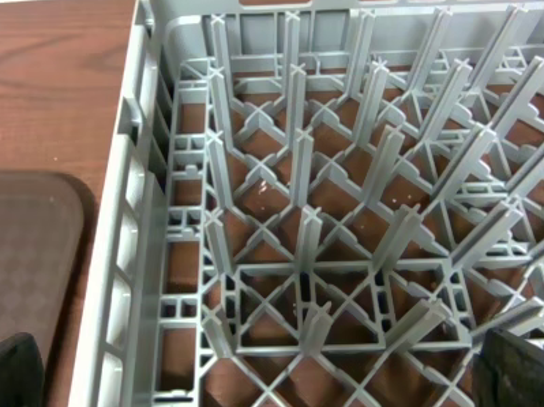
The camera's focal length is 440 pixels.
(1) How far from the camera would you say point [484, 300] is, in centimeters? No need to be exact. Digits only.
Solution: 30
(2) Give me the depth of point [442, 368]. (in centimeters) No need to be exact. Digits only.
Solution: 28
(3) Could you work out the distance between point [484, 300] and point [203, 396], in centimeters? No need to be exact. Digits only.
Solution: 19
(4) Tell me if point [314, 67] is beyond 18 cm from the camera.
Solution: Yes.
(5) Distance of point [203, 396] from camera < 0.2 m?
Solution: No.
